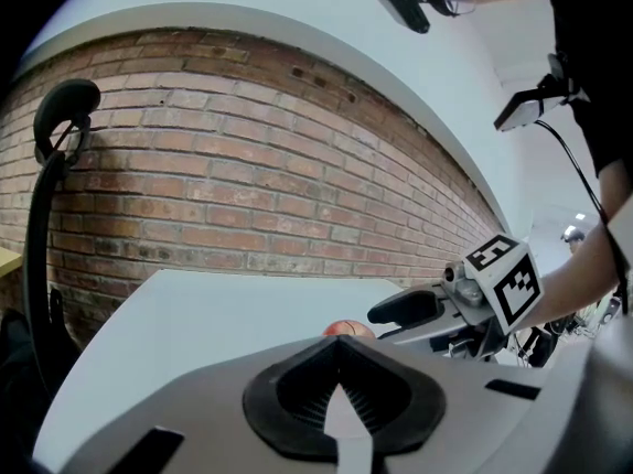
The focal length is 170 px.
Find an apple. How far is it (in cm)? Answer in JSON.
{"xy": [346, 330], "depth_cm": 19.5}
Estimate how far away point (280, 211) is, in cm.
44.5
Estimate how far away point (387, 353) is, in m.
0.08
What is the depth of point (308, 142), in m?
0.42
